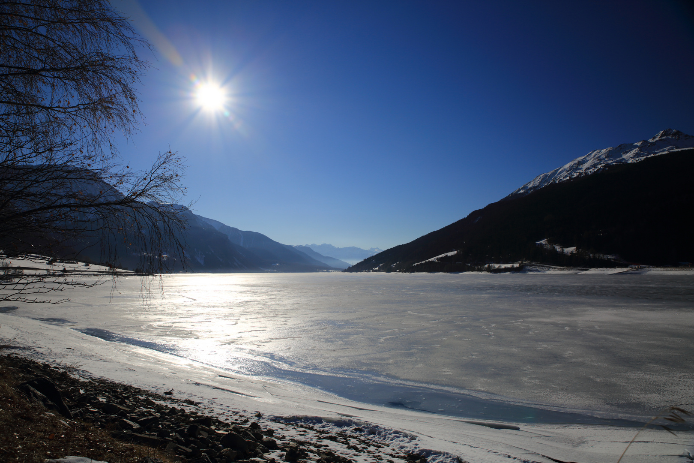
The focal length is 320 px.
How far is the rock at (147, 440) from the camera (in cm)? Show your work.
Opposite edges: (132, 435), (165, 444)
True span ≈ 35.5 cm
Span in pixels = sqrt((165 - 132)^2 + (444 - 435)^2) = 34 px
Distance = focal length * true span / span in pixels = 320 * 35.5 / 34 = 334.1 cm
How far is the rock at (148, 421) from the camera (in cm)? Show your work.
Opposite edges: (139, 425), (157, 416)
True span ≈ 24.2 cm
Span in pixels = sqrt((157 - 139)^2 + (425 - 416)^2) = 20 px
Distance = focal length * true span / span in pixels = 320 * 24.2 / 20 = 387.2 cm
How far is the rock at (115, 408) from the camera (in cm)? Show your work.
Opposite edges: (101, 408), (131, 409)
True span ≈ 38.1 cm
Span in pixels = sqrt((131 - 101)^2 + (409 - 408)^2) = 30 px
Distance = focal length * true span / span in pixels = 320 * 38.1 / 30 = 406.4 cm
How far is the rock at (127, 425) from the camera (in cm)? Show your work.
Opposite edges: (118, 420), (140, 429)
True span ≈ 27.2 cm
Span in pixels = sqrt((140 - 118)^2 + (429 - 420)^2) = 24 px
Distance = focal length * true span / span in pixels = 320 * 27.2 / 24 = 362.7 cm
